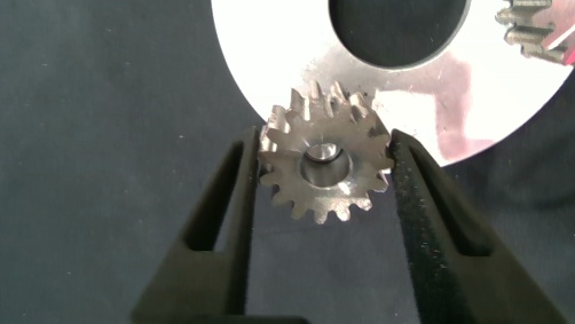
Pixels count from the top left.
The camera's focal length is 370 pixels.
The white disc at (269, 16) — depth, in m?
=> 0.140 m
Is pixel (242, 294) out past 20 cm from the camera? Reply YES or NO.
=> NO
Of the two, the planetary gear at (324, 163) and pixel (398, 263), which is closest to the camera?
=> the planetary gear at (324, 163)
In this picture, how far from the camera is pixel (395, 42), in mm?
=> 144 mm
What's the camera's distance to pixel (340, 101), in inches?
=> 4.3 in
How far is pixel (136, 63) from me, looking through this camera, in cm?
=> 16.0 cm
